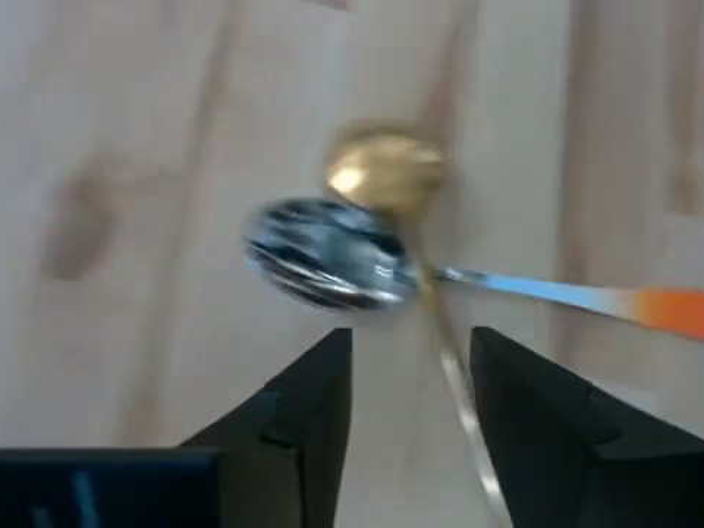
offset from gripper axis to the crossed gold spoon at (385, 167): 0.6 cm to the left, then 3.3 cm up
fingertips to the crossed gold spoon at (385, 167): 7.2 cm
